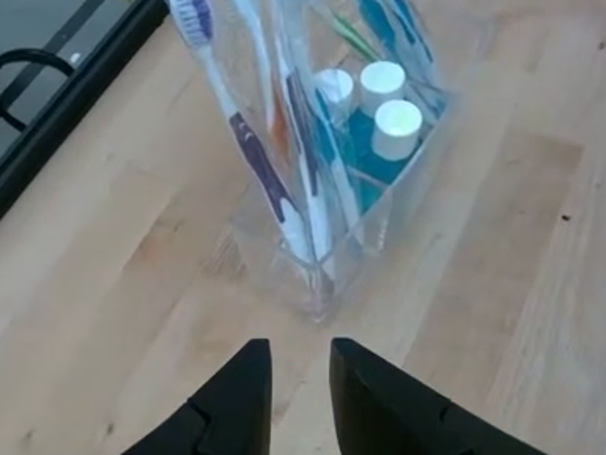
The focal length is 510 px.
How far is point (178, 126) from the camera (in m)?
0.389
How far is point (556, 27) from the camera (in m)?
0.373
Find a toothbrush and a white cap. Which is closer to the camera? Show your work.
Toothbrush: at (202, 35), depth: about 22.0 cm
White cap: at (397, 114), depth: about 24.6 cm
Depths: 22.0 < 24.6
Closer to the camera: toothbrush
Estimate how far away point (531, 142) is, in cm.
33.5
